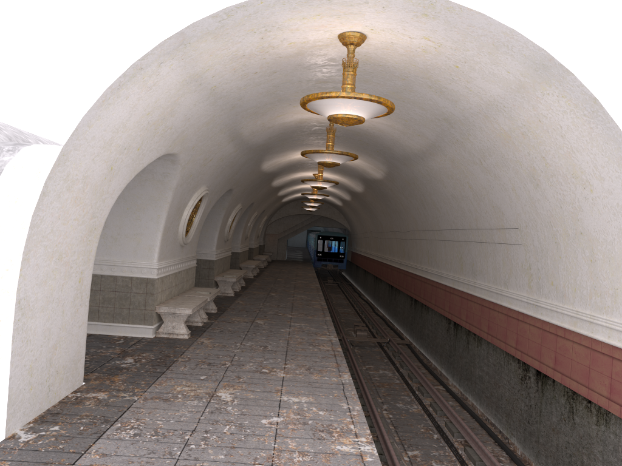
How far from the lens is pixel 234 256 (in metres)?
20.8

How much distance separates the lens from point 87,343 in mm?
8075

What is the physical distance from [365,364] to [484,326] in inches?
166

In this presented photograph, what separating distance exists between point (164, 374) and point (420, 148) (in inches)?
227

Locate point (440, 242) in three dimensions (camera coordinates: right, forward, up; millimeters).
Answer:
(2938, 12260, -214)

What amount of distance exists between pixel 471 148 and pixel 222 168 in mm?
4939

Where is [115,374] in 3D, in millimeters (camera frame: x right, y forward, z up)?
(-2380, 6566, -1729)

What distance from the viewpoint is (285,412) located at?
18.4ft

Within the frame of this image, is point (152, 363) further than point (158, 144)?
Yes

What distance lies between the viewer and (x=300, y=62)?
21.3 ft

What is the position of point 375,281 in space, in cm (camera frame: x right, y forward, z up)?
(281, 2341, -210)

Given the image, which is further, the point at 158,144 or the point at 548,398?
the point at 548,398

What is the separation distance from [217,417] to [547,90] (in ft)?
14.7

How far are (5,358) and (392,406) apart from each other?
6399mm

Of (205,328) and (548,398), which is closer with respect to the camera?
(548,398)

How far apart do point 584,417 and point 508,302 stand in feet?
7.85

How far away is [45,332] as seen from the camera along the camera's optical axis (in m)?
5.07

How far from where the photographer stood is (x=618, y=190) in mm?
5045

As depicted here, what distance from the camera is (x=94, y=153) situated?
5.12 metres

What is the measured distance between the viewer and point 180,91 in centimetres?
574

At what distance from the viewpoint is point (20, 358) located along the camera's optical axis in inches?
183

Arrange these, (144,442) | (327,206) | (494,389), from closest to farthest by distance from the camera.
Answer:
1. (144,442)
2. (494,389)
3. (327,206)

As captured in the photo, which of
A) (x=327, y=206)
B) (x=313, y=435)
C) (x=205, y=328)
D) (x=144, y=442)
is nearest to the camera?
(x=144, y=442)
